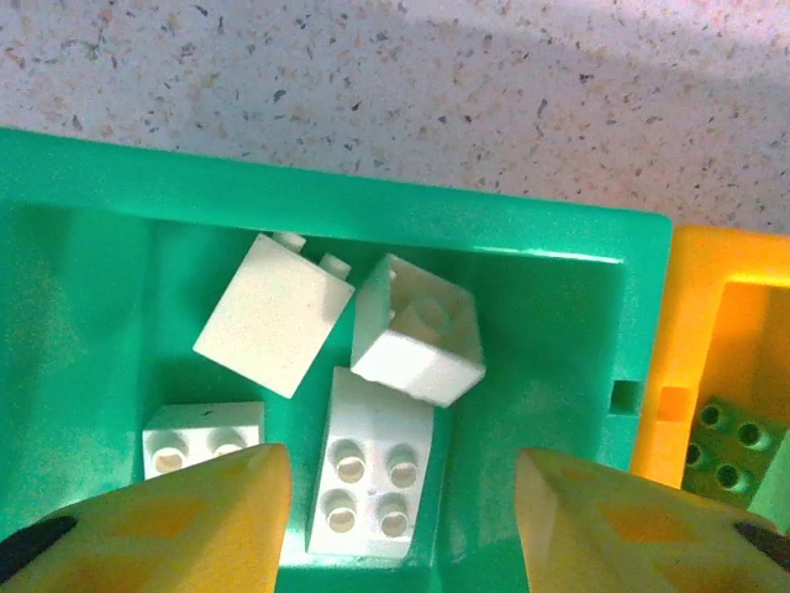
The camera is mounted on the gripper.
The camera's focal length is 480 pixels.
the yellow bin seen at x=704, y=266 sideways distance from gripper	6.0 centimeters to the right.
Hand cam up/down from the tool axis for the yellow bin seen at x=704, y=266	Up.
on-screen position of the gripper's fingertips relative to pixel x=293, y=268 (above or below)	Below.
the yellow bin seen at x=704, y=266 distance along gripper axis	2.1 centimeters.
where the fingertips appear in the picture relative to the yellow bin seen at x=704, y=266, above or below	Below.
